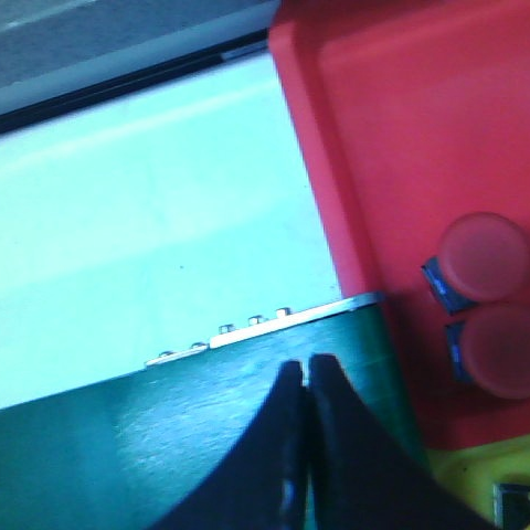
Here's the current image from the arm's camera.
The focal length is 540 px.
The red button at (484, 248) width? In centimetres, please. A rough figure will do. 4 cm
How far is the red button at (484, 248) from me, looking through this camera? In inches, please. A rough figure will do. 9 in
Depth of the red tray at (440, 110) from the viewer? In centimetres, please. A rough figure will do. 32 cm
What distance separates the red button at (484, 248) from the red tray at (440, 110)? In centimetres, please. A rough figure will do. 12 cm
